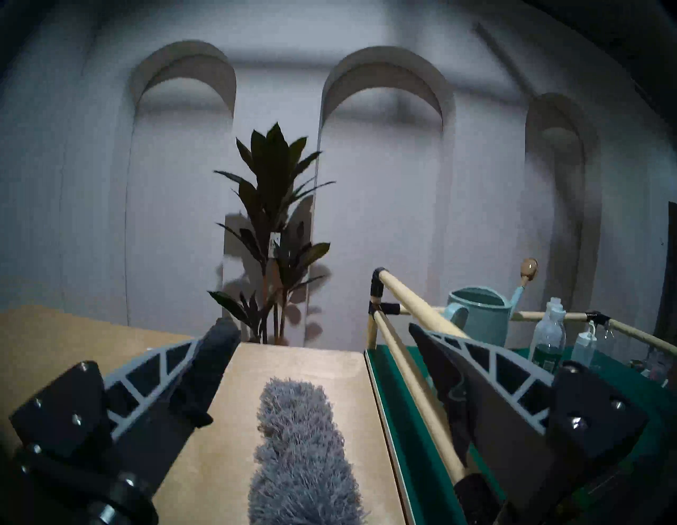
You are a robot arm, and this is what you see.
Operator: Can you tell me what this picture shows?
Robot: A robot gripper is held over a wooden surface with a fluffy grey duster, next to a green-based cart carrying a watering can and bottles, with a leafy plant in front of a pale wall behind.
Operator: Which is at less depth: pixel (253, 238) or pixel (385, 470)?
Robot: Pixel (385, 470).
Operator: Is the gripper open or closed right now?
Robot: The gripper is open.
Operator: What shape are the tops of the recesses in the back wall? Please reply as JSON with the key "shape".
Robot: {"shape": "arched"}
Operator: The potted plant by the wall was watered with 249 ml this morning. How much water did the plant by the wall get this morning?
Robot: 249 ml
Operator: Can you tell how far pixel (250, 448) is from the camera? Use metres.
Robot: Approx. 0.35 m.
